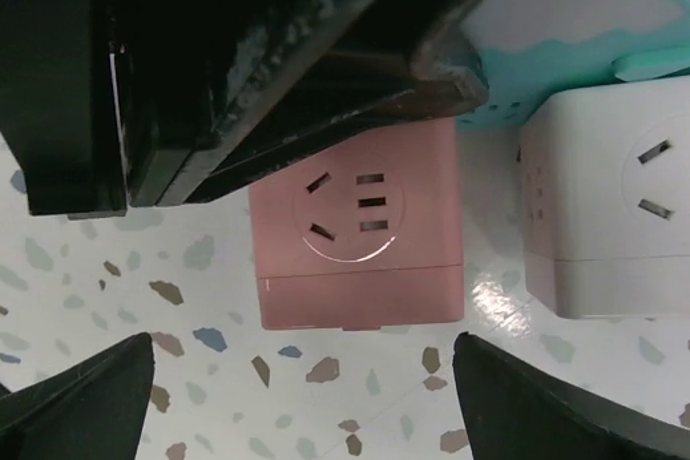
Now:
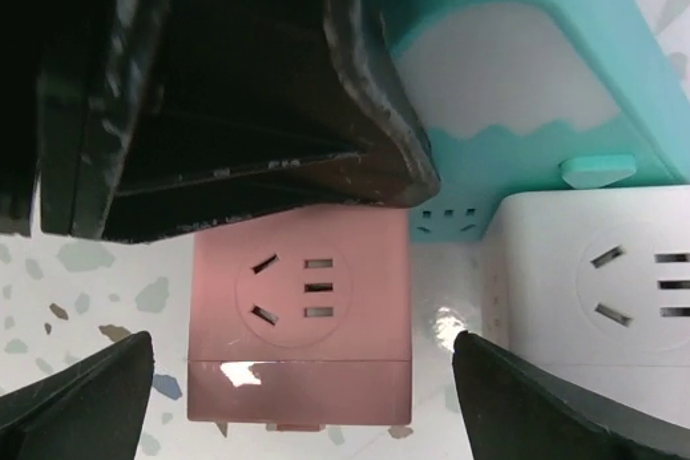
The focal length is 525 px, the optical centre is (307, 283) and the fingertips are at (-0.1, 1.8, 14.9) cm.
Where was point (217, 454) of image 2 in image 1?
[259, 403]
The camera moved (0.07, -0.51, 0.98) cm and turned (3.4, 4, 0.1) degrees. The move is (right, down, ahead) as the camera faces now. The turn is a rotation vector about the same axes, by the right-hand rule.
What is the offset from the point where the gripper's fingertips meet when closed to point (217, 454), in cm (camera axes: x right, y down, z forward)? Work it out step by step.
Match in image 1: (259, 403)
Lens distortion: small
Corrected for the turn = (259, 403) rotated by (-3.4, -4, -0.1) degrees = (221, 438)
Shift in y = 438 - 454 = -16 px
Pixels from centre = 438 - 283 = 155 px
Depth = (focal length * move down - pixels from centre * move ahead) / shift = (525 * (-0.51) - 155 * 0.98) / (-16) = (-267.75 - 151.9) / (-16) = -419.65 / (-16) = 26.2 cm
Right of the camera = (x - centre x) * depth / focal length = (217 - 307) * 26.2 / 525 = -4.5 cm
Down from the camera = (y - centre y) * depth / focal length = (454 - 283) * 26.2 / 525 = 8.5 cm
Offset = (right, down, depth) - fingertips = (-4.5, 8.5, 26.2) - (-0.1, 1.8, 14.9) = (-4.4, 6.7, 11.3) cm
Would the fingertips close on that exact spot? no
